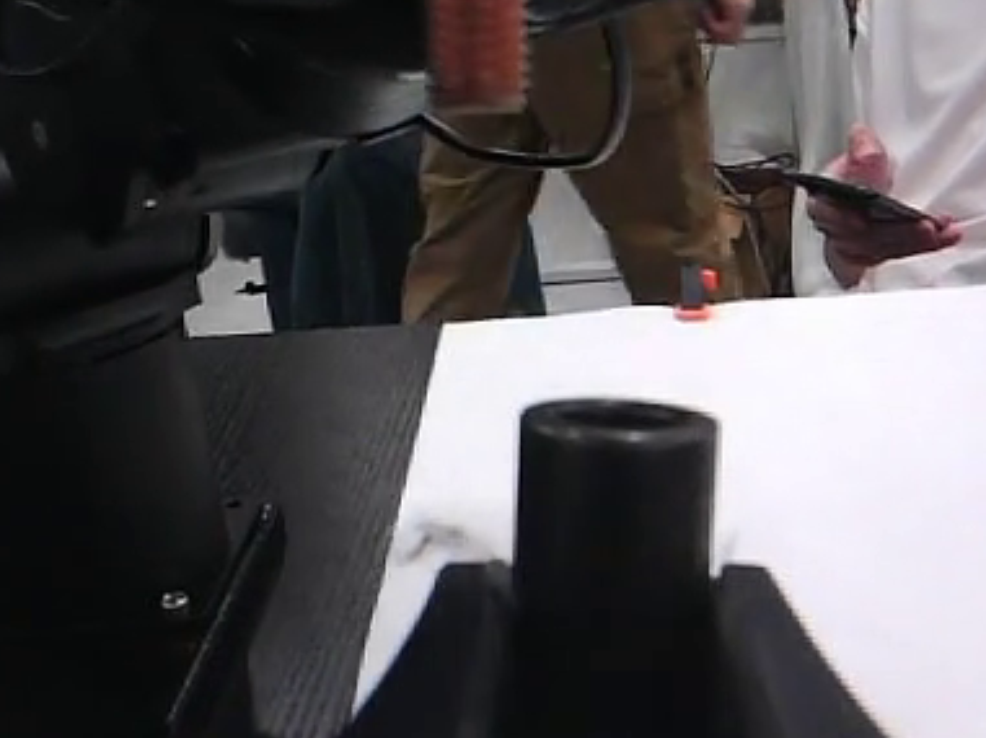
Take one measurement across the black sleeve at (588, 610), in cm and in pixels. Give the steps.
True size ~ 1.8 cm
Edge pixels: (511, 606), (713, 618)
Apparent size = sqrt((713 - 511)**2 + (618 - 606)**2) = 202 px
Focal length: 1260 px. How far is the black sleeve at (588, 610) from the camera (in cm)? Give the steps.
Distance from the camera = focal length * true size / apparent size = 1260 * 1.8 / 202 = 11.2 cm
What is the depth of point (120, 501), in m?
0.379
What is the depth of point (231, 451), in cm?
52.8
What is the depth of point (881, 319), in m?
0.635
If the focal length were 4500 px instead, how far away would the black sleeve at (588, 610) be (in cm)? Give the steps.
Distance from the camera = focal length * true size / apparent size = 4500 * 1.8 / 202 = 40.1 cm
